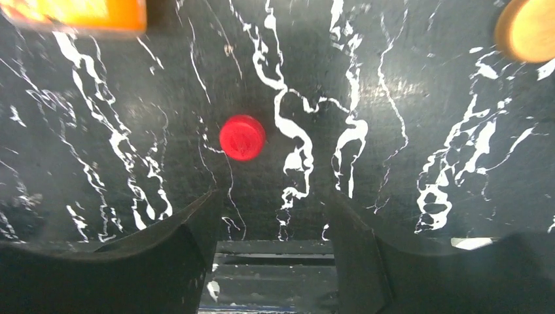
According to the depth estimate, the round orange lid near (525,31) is six inches from the camera.
